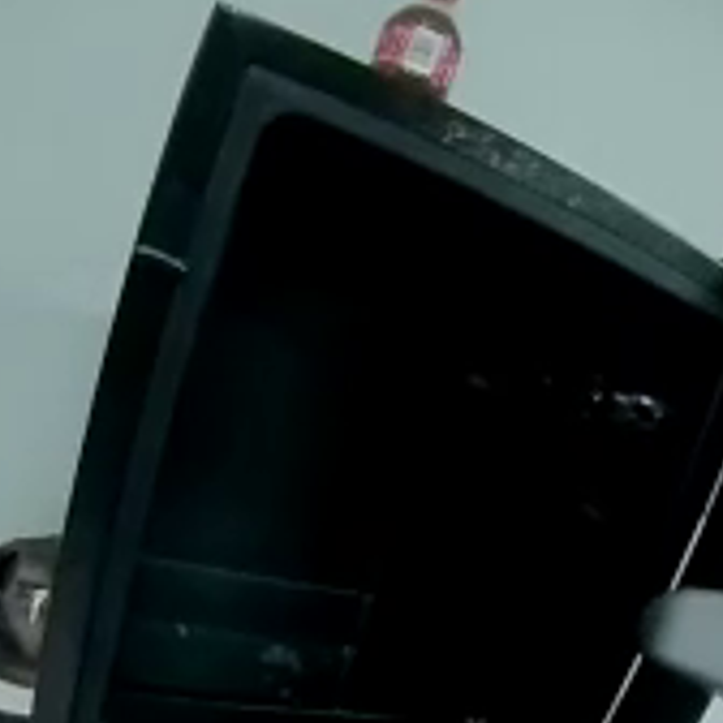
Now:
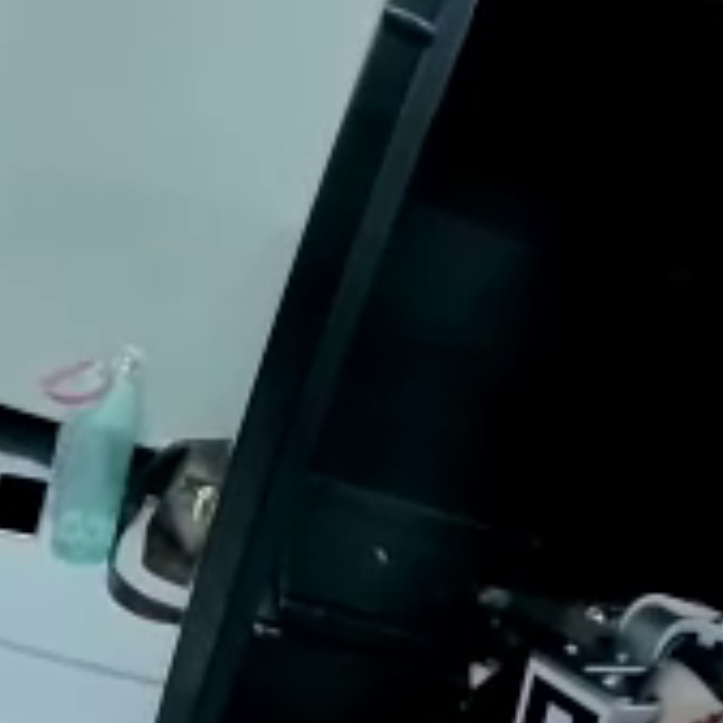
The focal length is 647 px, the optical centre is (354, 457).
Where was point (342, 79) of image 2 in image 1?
[147, 168]
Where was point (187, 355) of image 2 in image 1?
[4, 451]
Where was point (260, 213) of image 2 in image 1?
[71, 307]
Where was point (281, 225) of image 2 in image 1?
[93, 319]
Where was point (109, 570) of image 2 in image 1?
out of view
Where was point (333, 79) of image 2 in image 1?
[138, 169]
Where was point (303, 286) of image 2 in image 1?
[80, 518]
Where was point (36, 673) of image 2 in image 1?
out of view
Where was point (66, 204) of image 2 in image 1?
out of view
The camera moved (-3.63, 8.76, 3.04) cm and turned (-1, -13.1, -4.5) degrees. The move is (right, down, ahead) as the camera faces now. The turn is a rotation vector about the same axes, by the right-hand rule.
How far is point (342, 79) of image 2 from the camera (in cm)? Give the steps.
Match in image 1: (147, 168)
Lens distortion: too large to triangulate
Depth by eye ≈ 73.4 cm
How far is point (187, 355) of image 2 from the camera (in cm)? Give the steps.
Match in image 1: (4, 451)
Lens distortion: too large to triangulate
Depth by eye ≈ 83.2 cm
